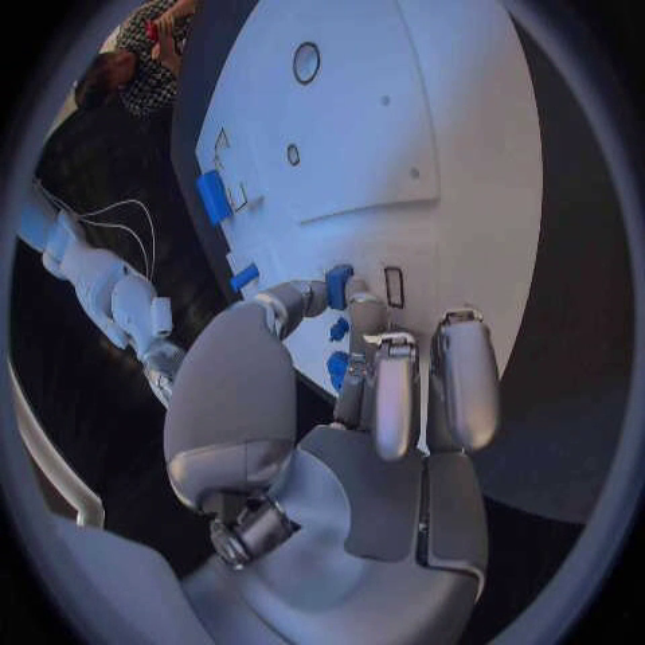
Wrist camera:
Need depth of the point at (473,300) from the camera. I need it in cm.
8.5 cm

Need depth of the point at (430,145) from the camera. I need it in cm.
6.0 cm

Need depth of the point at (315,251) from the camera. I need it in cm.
15.1 cm

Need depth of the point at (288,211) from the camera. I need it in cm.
14.9 cm

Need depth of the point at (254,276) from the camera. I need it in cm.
22.5 cm

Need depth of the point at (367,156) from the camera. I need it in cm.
8.0 cm

